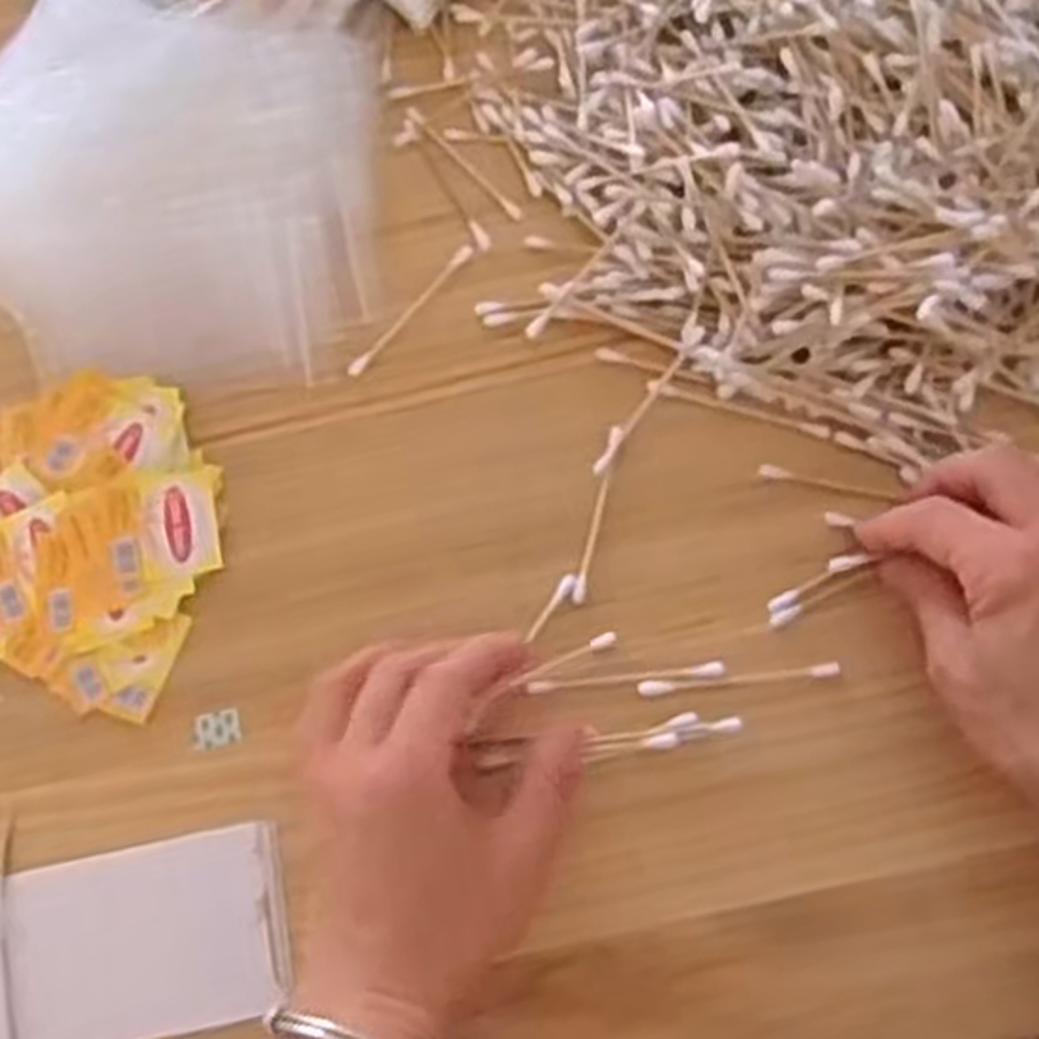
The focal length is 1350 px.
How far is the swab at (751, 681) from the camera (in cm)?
49.2
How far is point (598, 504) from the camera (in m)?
0.515
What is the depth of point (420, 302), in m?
0.549
